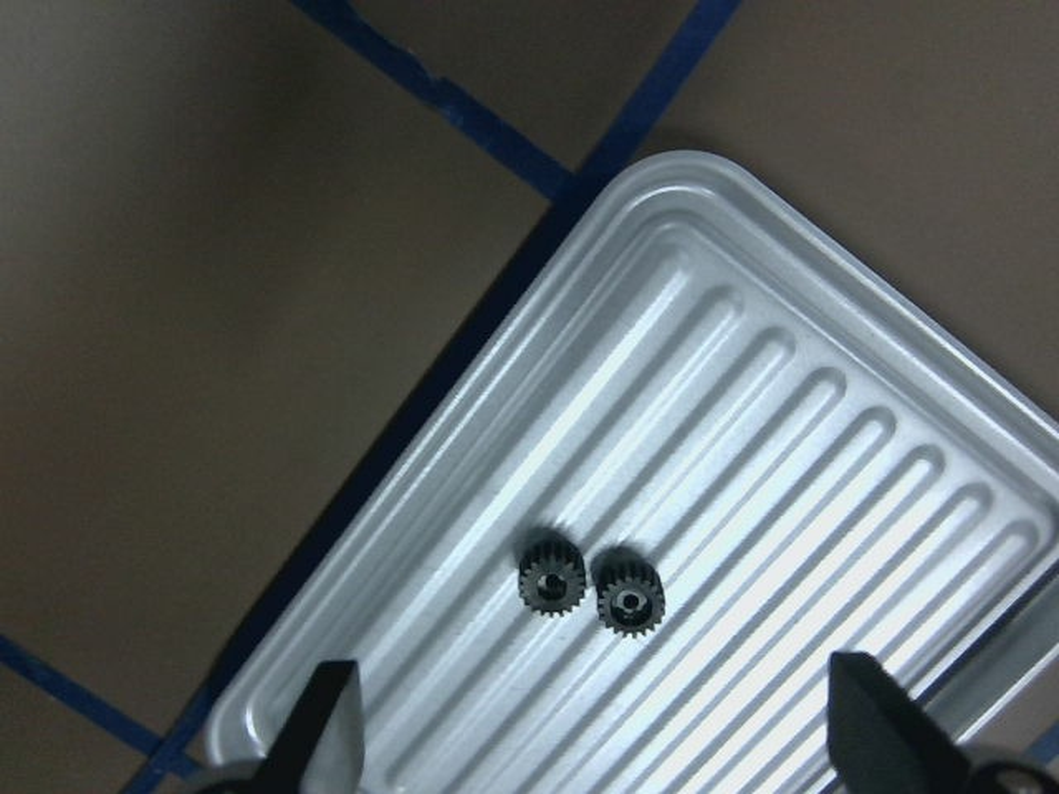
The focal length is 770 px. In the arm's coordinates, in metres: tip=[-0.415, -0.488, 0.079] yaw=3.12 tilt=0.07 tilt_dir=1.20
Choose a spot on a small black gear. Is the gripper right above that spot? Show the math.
Small black gear: at (553, 566)
Where the gripper would land: (576, 526)
Error right in the image ≈ -0.008 m
Error up in the image ≈ -0.008 m
Image right, in the arm's axes = (cos(yaw), sin(yaw)) = (cos(3.12), sin(3.12)) = (-1.000, 0.022)
Image up, in the arm's axes = (-sin(yaw), cos(yaw)) = (-0.022, -1.000)
Move = error right × image right + error up × image up = -0.008 × (-1.000, 0.022) + (-0.008) × (-0.022, -1.000) = (0.008, 0.008) m
Target = tip + move = (-0.415, -0.488) + (0.008, 0.008) = (-0.407, -0.480) m
Distance to move = √(0.008² + 0.008²) = 0.011 m
Lined up (within 0.02 m)? 0.011 < 0.02, so yes
